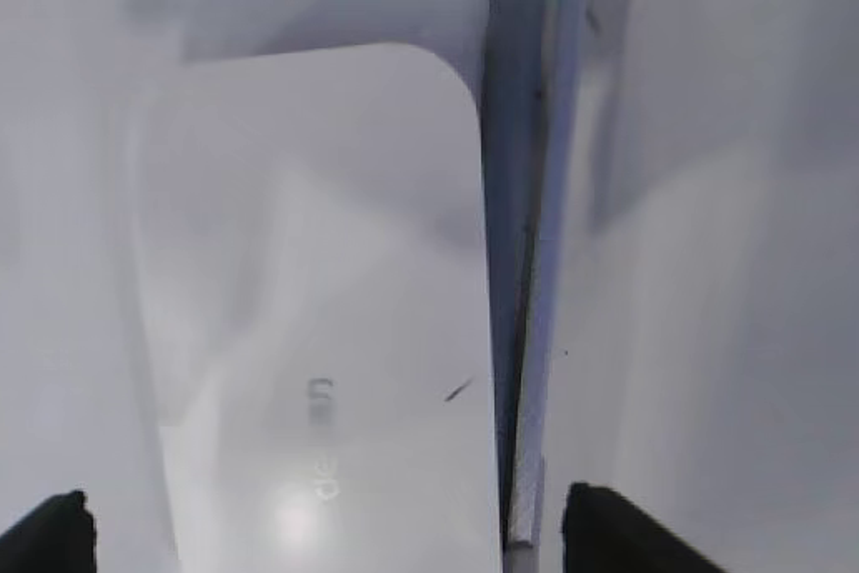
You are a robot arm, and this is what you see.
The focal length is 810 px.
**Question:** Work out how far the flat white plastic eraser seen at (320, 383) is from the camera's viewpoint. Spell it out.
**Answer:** six inches

